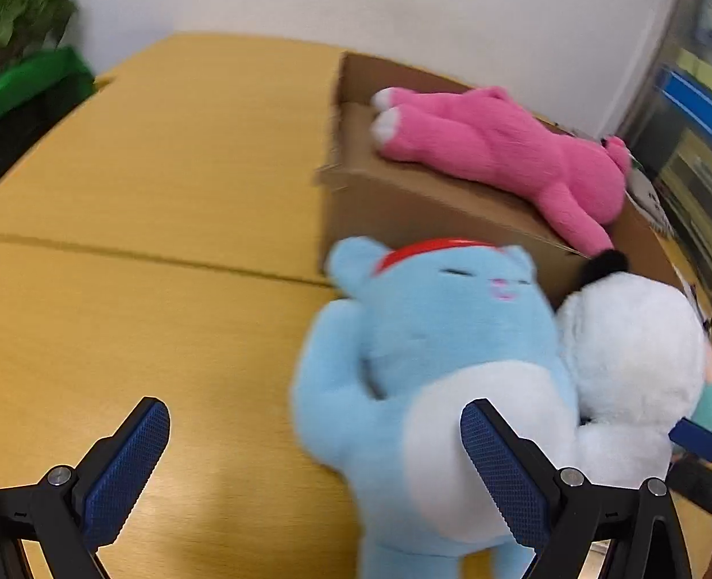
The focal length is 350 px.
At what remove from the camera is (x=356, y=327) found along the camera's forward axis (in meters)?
0.168

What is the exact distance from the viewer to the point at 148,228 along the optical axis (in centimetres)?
24.1

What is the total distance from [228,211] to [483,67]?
87.5cm

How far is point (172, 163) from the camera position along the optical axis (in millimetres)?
297

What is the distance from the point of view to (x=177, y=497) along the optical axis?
141 millimetres

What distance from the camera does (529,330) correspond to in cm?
14.9

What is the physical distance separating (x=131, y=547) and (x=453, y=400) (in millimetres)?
172

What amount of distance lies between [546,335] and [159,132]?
41.2 centimetres

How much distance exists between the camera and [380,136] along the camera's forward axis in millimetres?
347

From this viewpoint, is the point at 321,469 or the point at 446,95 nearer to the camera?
the point at 321,469

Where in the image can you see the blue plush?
(411, 361)

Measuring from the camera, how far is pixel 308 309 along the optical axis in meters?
0.237

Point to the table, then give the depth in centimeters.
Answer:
(91, 315), 18.5 centimeters

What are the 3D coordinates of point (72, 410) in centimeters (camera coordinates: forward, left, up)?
(14.6, 16.1, -7.0)

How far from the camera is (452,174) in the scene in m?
0.371

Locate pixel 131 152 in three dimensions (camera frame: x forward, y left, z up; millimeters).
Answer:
(296, 232, 148)

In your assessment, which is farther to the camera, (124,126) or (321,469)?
(124,126)

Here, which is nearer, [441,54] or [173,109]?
[173,109]

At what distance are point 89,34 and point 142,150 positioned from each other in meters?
0.821
